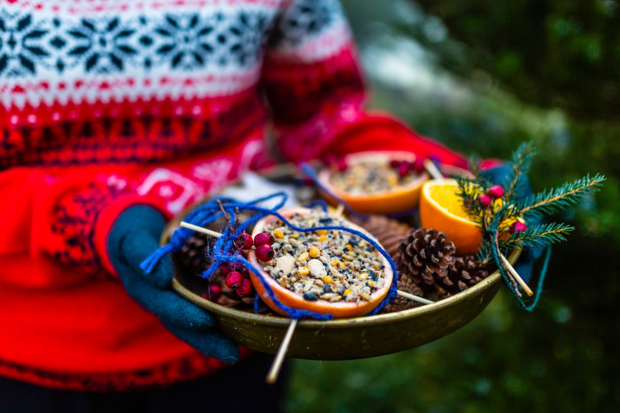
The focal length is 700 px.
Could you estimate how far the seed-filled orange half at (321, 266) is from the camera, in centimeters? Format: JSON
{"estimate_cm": 58.4}
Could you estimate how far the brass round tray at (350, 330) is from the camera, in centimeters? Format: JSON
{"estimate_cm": 54.3}
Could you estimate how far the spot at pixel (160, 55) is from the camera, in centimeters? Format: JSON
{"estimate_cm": 72.7}
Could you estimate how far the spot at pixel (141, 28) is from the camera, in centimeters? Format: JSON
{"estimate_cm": 71.4}
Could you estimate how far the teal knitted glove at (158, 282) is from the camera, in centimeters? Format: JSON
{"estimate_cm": 60.2}
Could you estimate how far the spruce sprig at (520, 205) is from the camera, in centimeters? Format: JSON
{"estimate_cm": 63.6}
